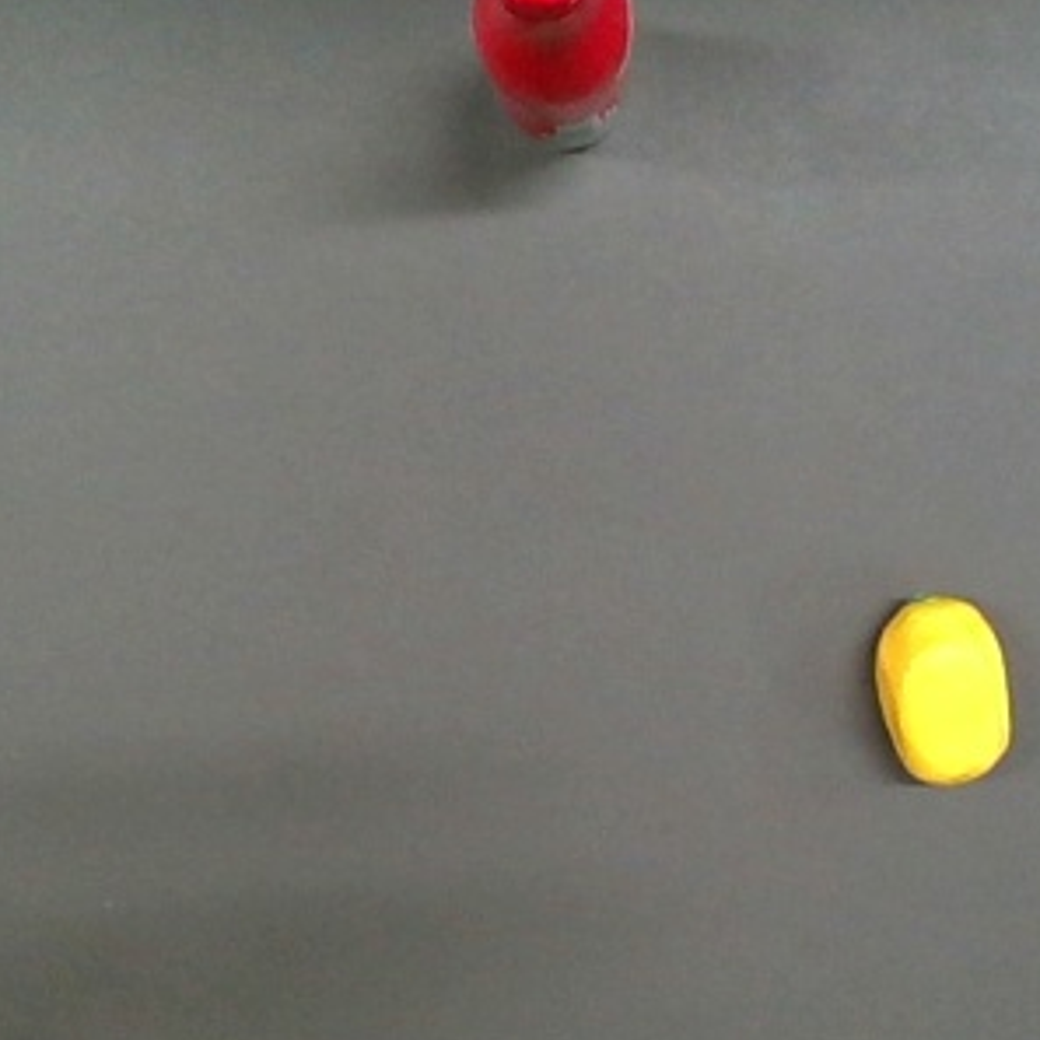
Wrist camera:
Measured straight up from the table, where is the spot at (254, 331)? 0.0 inches
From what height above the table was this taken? 22.5 inches
